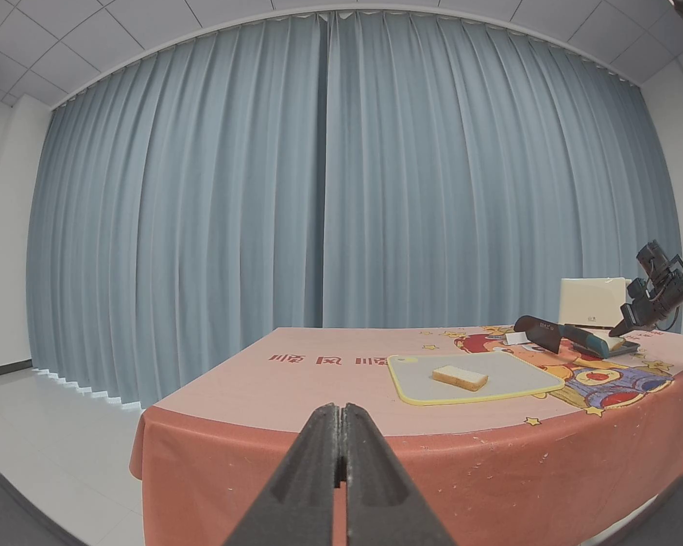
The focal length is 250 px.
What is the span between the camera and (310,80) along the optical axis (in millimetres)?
1347

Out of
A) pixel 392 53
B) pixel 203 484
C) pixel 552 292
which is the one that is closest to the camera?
pixel 203 484

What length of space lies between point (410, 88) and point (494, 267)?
45.85 inches

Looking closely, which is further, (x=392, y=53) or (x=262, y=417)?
(x=392, y=53)

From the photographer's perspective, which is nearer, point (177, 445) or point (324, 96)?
point (177, 445)

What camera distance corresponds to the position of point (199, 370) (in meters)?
1.29

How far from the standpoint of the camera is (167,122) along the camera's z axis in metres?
1.39

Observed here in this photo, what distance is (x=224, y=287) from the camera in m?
1.33

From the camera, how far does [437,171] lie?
50.24 inches

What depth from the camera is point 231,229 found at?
133.4 centimetres

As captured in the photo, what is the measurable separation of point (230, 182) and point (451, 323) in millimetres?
1449

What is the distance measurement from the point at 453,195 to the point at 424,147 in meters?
0.32

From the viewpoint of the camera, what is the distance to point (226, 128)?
136.9 cm

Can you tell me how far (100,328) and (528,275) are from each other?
2.76m

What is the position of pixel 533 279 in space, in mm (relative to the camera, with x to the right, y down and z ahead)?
(1092, 31, 1250)

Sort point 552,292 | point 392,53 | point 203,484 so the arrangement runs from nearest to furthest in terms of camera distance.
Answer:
point 203,484, point 552,292, point 392,53

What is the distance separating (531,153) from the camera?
4.085 ft

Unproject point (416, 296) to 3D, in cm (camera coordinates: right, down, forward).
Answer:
(38.0, 12.0, 126.6)

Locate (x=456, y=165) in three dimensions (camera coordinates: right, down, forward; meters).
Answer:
(0.637, -0.598, 1.283)

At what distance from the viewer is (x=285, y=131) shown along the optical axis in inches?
52.85

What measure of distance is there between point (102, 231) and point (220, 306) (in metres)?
1.12

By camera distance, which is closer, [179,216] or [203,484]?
[203,484]

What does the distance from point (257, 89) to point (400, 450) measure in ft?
6.17
